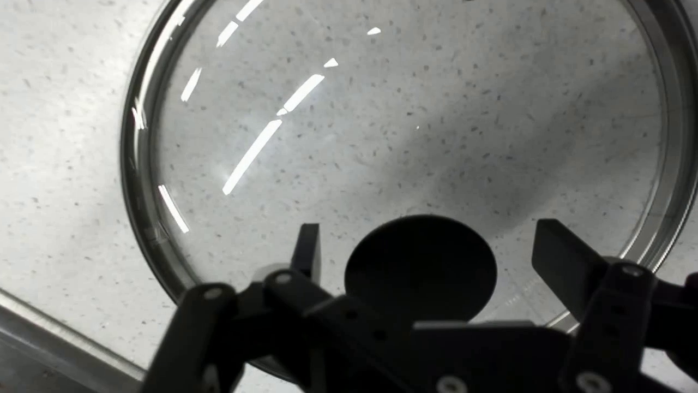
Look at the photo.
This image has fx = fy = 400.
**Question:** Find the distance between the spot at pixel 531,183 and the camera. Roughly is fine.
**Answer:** 21 cm

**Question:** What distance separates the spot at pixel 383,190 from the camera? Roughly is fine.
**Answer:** 21 cm

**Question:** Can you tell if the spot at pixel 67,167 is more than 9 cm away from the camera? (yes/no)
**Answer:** Yes

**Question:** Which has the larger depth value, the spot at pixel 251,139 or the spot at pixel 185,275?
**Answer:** The spot at pixel 185,275

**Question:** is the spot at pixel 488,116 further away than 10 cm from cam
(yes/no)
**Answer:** Yes

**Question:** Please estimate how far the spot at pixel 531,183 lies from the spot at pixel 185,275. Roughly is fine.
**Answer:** 20 cm

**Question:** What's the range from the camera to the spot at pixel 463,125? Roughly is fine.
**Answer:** 19 cm

